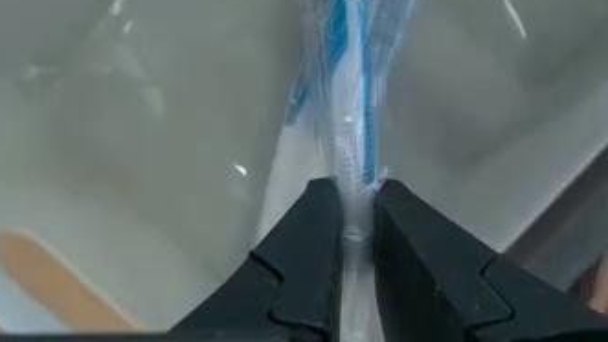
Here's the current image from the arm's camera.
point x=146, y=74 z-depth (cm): 19.8
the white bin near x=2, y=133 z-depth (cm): 17.2
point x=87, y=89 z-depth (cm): 19.9
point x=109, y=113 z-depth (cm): 20.1
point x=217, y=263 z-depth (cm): 20.8
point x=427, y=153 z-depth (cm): 20.1
